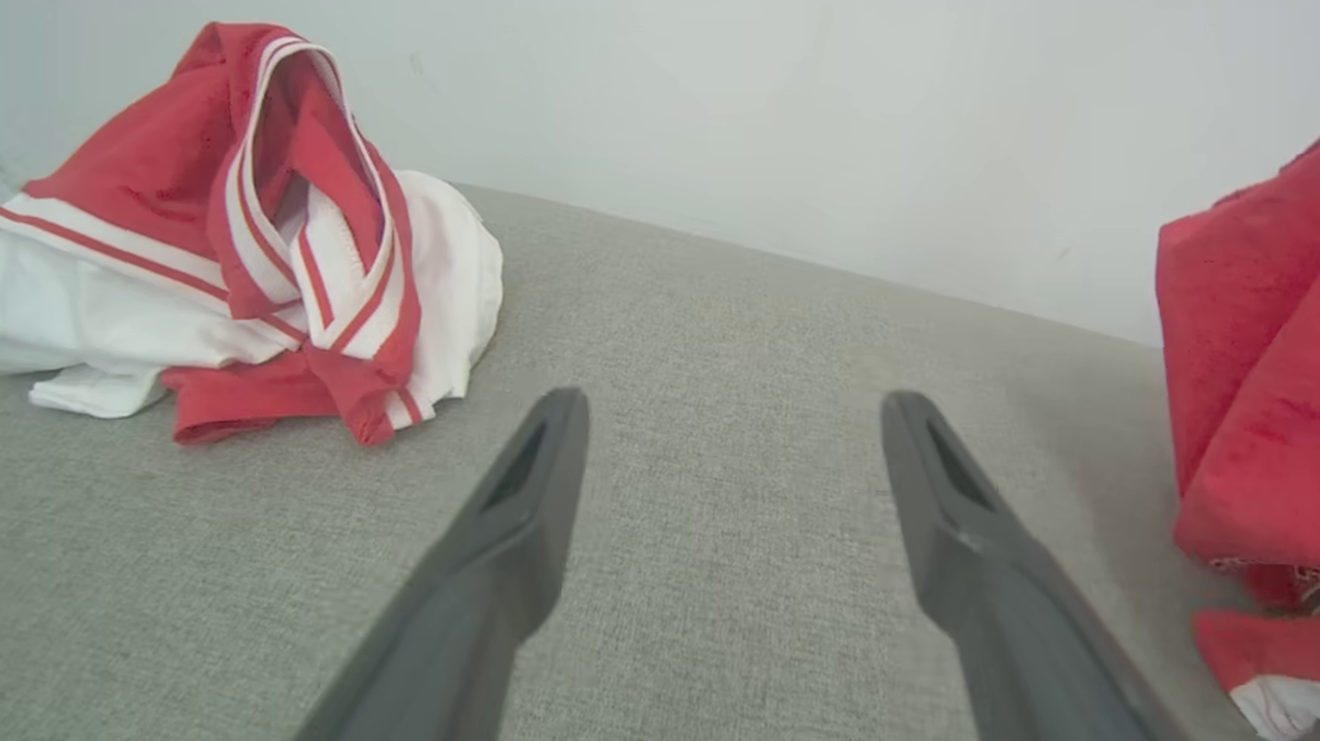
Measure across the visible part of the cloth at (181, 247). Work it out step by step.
Physical size ≈ 12.8 cm
Opposite edges: (91, 136), (316, 413)
Apparent size = √((316 - 91)² + (413 - 136)²) = 357 px
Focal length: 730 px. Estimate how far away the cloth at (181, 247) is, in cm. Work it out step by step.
Distance from the camera = focal length · physical size / apparent size = 730 · 12.8 / 357 = 26.2 cm
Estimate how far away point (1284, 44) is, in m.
0.546
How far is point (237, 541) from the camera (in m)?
0.223
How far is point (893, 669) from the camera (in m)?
0.222
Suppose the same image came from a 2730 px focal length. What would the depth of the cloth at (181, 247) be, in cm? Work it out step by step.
Distance from the camera = focal length · physical size / apparent size = 2730 · 12.8 / 357 = 97.9 cm
